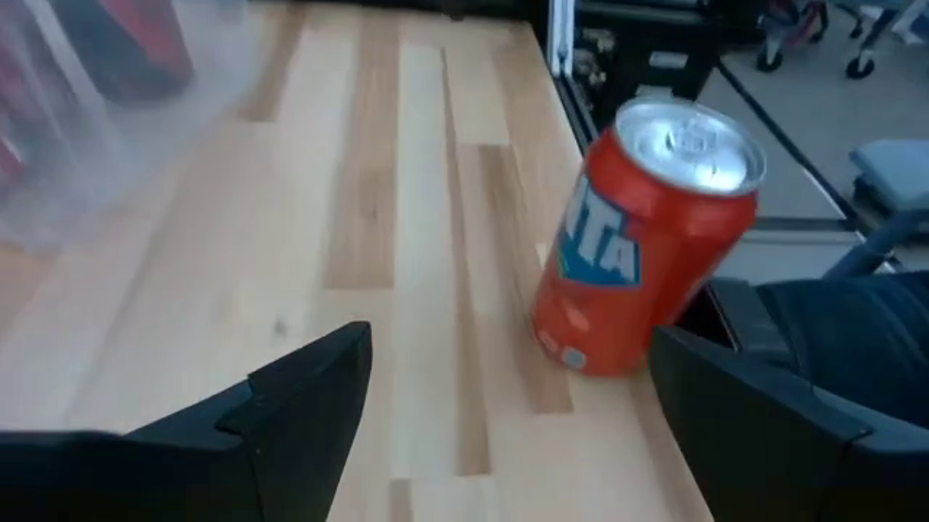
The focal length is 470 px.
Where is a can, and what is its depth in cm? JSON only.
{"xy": [648, 238], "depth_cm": 16.5}
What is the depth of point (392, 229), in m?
0.290
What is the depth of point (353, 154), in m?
0.334
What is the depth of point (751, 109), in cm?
209.3
